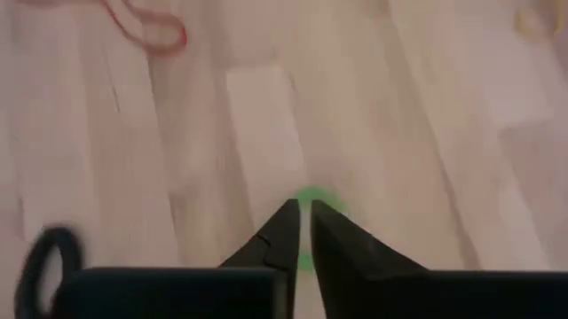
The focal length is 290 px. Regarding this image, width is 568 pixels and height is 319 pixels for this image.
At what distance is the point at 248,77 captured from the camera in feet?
0.68

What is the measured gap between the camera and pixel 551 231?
0.19 m

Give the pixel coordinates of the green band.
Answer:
(311, 194)

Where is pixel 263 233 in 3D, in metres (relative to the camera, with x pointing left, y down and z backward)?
(0.005, 0.019, -0.075)

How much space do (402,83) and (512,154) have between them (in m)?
0.09

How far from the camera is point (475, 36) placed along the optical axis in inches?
8.59

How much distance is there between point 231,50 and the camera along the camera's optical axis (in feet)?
0.69

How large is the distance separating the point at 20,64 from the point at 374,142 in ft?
0.85

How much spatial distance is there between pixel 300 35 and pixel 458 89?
12.3cm

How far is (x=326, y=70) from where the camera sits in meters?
0.21

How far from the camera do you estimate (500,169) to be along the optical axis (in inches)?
7.77

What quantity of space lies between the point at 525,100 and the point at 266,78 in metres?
0.19

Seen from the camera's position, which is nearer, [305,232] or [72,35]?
[305,232]

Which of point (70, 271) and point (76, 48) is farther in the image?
point (76, 48)

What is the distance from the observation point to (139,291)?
3.3 centimetres

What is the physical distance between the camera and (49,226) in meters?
0.18

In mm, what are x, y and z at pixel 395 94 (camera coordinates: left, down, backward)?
(-82, -49, -207)
